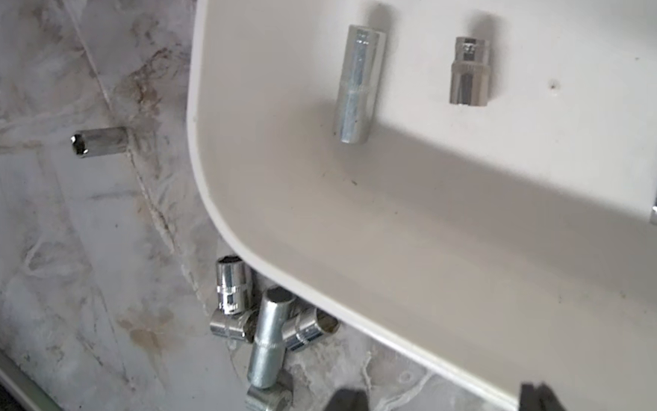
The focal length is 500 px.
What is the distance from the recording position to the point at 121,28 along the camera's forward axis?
33.6 cm

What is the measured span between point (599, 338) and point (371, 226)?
101mm

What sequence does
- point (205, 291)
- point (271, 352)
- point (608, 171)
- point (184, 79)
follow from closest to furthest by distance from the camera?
point (608, 171), point (271, 352), point (184, 79), point (205, 291)

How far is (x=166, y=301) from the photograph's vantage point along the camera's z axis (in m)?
0.354

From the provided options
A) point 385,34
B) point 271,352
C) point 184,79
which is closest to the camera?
point 385,34

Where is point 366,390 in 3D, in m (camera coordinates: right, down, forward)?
(0.022, 0.084, 0.268)

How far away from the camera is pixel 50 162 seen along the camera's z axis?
410mm

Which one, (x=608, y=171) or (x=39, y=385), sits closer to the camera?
(x=608, y=171)

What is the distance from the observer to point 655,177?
0.160 metres

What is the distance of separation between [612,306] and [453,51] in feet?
0.368

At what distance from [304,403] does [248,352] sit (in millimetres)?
44

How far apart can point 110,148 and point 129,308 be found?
0.098 m

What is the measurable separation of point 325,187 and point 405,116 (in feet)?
0.159

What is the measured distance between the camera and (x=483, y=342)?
163 mm

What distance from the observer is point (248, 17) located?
204 mm

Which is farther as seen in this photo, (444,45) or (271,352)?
(271,352)

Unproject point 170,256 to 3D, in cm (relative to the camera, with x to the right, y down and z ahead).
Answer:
(-9.1, 2.6, 34.4)

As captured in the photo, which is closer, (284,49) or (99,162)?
(284,49)

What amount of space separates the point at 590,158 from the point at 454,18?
77mm

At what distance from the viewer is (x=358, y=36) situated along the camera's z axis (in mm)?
210

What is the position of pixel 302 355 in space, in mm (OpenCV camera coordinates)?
(-10, 72, 291)

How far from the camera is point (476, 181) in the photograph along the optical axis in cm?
20.4

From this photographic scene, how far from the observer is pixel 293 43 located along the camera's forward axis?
0.225 meters
